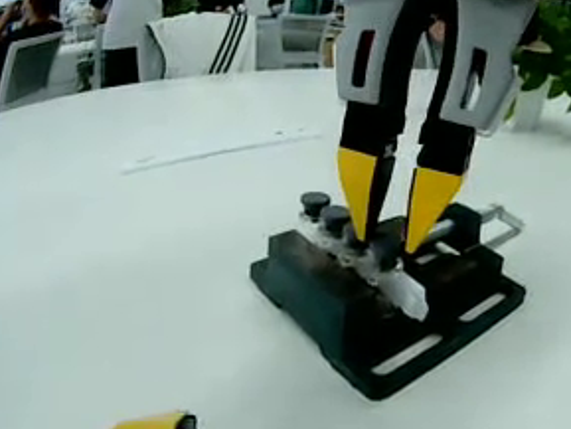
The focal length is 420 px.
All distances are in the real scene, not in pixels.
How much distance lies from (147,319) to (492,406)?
8.41 inches

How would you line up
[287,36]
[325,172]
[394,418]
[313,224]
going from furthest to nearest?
[287,36], [325,172], [313,224], [394,418]

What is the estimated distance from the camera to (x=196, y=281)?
293 mm

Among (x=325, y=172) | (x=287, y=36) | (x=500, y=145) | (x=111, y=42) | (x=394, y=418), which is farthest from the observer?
(x=287, y=36)

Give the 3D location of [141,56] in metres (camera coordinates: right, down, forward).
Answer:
(-0.407, -0.410, 1.021)

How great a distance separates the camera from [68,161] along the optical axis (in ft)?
1.73

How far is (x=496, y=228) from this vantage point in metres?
0.36

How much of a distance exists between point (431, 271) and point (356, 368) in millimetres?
84

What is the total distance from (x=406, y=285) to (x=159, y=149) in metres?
0.44

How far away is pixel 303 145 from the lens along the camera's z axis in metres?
0.56

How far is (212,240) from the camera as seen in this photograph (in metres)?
0.34

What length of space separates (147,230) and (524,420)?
1.051 feet

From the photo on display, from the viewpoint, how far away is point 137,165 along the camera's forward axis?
50.0 cm

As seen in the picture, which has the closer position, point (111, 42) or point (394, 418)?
point (394, 418)

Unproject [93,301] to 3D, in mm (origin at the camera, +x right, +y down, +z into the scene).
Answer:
(-140, 57, 272)

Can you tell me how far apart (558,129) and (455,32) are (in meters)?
0.83

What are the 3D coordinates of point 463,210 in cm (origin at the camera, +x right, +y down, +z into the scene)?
(13.1, -0.4, 28.9)

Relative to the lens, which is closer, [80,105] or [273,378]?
[273,378]

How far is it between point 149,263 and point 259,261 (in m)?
0.09

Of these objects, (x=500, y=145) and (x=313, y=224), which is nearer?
(x=313, y=224)

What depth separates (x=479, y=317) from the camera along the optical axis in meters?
0.24

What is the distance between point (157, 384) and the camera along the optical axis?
0.688 ft

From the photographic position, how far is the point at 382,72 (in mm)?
182
